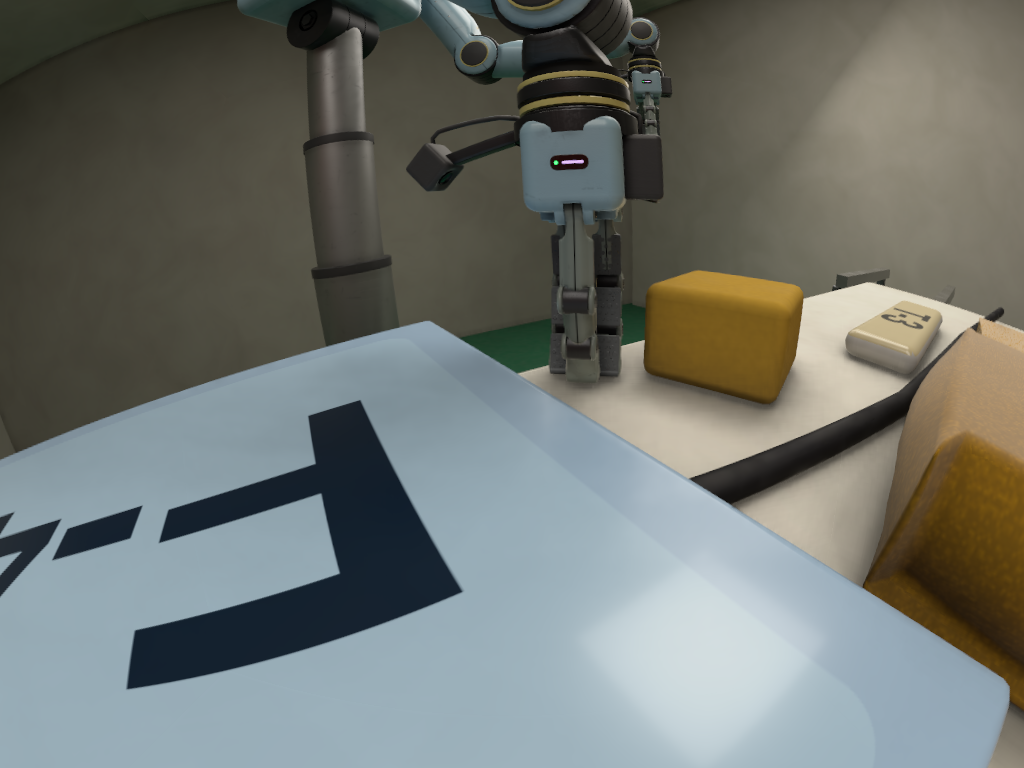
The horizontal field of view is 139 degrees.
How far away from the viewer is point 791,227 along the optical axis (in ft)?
6.829

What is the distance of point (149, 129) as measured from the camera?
4.874 feet

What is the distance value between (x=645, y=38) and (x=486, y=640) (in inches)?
33.92

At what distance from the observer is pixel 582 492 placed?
0.382 feet

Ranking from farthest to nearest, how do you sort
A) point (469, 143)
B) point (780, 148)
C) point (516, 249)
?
point (516, 249)
point (469, 143)
point (780, 148)

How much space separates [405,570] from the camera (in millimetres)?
94

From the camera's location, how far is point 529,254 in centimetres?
300.7

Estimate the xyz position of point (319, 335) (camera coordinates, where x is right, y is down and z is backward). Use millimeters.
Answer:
(-1215, -306, -2469)

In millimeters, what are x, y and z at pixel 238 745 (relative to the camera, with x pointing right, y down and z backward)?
(-53, 69, -47)

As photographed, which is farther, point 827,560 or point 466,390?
point 466,390

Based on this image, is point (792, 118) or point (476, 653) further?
point (792, 118)

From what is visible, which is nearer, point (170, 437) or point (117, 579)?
point (117, 579)

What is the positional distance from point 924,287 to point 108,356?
468.8 centimetres

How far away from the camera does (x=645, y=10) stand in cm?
226.7

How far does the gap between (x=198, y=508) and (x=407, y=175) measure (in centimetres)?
271.5

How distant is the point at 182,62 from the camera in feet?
4.659

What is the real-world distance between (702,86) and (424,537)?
129.93 inches

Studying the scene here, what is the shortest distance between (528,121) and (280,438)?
7.54 inches

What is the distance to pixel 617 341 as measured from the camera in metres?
0.256

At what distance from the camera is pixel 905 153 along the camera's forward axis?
4.164 ft

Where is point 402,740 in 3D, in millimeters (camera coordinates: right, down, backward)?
(-19, 63, -54)

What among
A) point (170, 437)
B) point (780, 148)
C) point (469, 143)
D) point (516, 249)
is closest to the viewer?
point (170, 437)

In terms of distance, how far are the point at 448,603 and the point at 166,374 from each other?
2.882 metres
